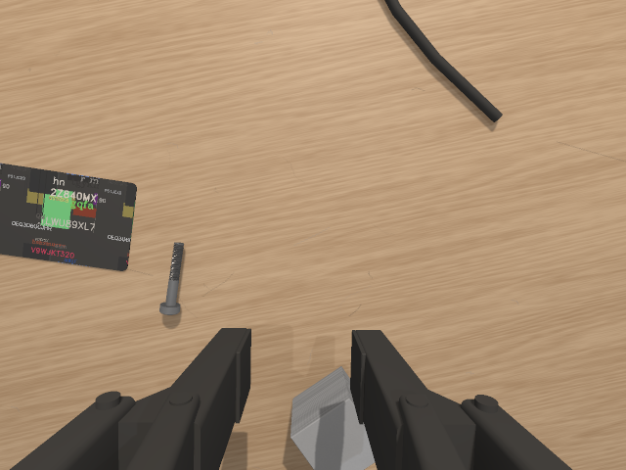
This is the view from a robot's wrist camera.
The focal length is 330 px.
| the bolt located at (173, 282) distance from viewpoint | 193 mm |
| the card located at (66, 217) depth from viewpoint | 197 mm |
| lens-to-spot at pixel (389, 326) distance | 207 mm |
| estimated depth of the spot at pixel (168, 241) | 200 mm |
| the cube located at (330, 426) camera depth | 172 mm |
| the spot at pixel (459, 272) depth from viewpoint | 206 mm |
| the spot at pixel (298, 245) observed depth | 203 mm |
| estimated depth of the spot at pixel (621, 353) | 213 mm |
